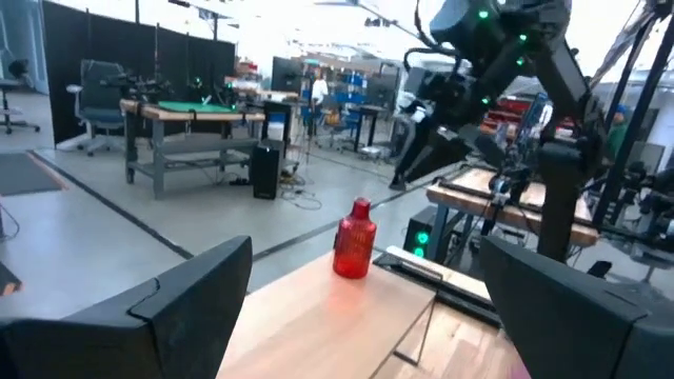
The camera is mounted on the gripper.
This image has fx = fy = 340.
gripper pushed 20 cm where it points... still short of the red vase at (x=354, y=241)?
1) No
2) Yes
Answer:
2
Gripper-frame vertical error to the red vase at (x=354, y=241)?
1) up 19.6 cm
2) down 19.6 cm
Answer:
2
